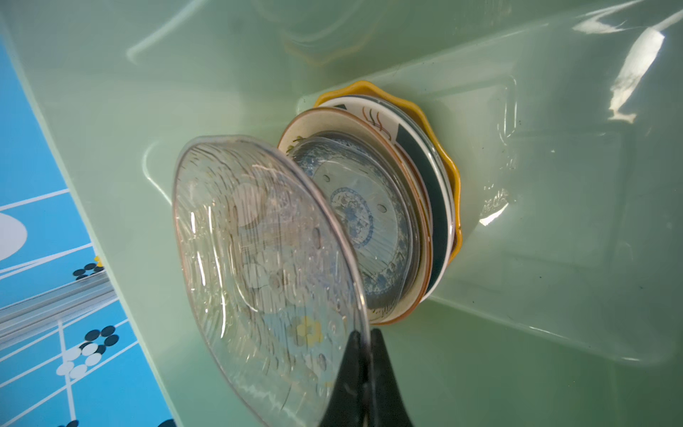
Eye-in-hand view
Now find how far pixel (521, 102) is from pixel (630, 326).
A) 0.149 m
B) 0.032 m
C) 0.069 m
A
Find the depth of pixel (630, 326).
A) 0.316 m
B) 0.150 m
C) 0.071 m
B
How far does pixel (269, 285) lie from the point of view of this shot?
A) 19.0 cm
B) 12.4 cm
B
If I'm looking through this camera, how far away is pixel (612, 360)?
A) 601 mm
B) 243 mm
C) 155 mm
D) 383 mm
C
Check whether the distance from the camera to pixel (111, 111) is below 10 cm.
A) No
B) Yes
A
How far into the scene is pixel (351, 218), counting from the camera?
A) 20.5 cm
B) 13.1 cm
A
